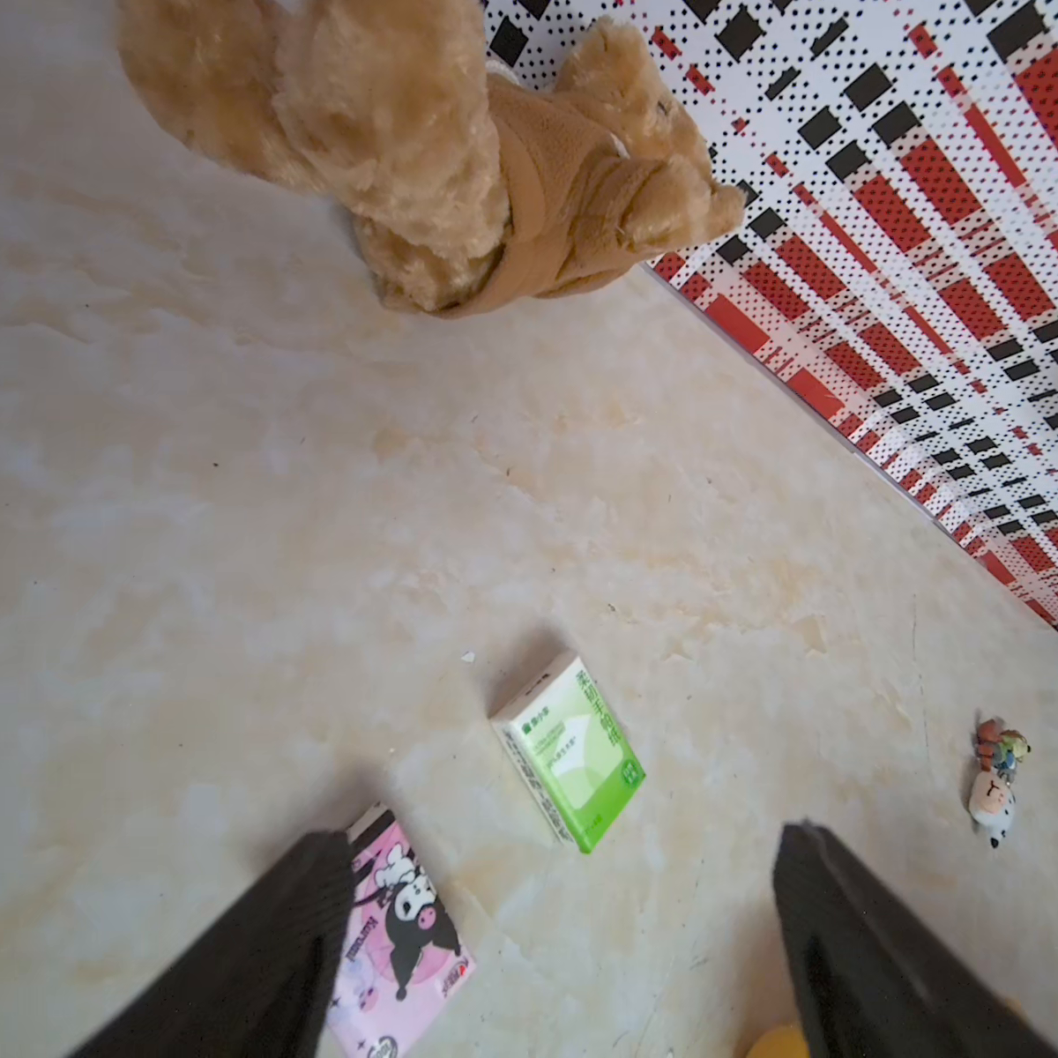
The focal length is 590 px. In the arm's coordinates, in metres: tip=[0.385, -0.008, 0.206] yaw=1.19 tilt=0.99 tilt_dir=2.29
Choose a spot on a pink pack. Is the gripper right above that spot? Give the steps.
Pink pack: at (404, 926)
Going straight down, the gripper lands at: (291, 807)
Gap right in the picture ≈ 0.042 m
Gap up in the picture ≈ -0.040 m
Picture right, in the arm's axes = (cos(yaw), sin(yaw)) = (cos(1.19), sin(1.19)) = (0.372, 0.928)
Picture up, in the arm's axes = (-sin(yaw), cos(yaw)) = (-0.928, 0.372)
Move = gap right · picture right + gap up · picture up = 0.042 · (0.372, 0.928) + (-0.040) · (-0.928, 0.372) = (0.053, 0.024) m
Target = tip + move = (0.385, -0.008) + (0.053, 0.024) = (0.438, 0.016) m
Distance to move = √(0.053² + 0.024²) = 0.058 m
Lined up (within 0.02 m)? 0.058 ≥ 0.02, so no
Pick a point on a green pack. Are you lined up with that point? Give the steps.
Green pack: at (569, 746)
Going straight down, the gripper lands at: (291, 807)
Gap right in the picture ≈ 0.119 m
Gap up in the picture ≈ 0.024 m
Picture right, in the arm's axes = (cos(yaw), sin(yaw)) = (cos(1.19), sin(1.19)) = (0.372, 0.928)
Picture up, in the arm's axes = (-sin(yaw), cos(yaw)) = (-0.928, 0.372)
Move = gap right · picture right + gap up · picture up = 0.119 · (0.372, 0.928) + 0.024 · (-0.928, 0.372) = (0.022, 0.119) m
Target = tip + move = (0.385, -0.008) + (0.022, 0.119) = (0.407, 0.111) m
Distance to move = √(0.022² + 0.119²) = 0.121 m
Lined up (within 0.02 m)? 0.121 ≥ 0.02, so no
